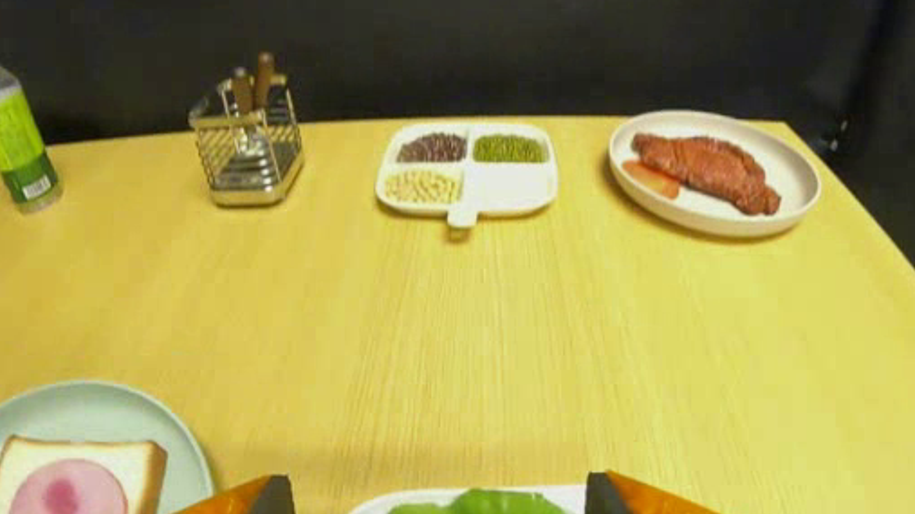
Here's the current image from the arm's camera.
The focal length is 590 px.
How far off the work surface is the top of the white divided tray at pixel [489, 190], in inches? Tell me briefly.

Its top is 0.9 inches up.

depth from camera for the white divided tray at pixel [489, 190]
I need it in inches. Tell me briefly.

Depth: 19.5 inches.

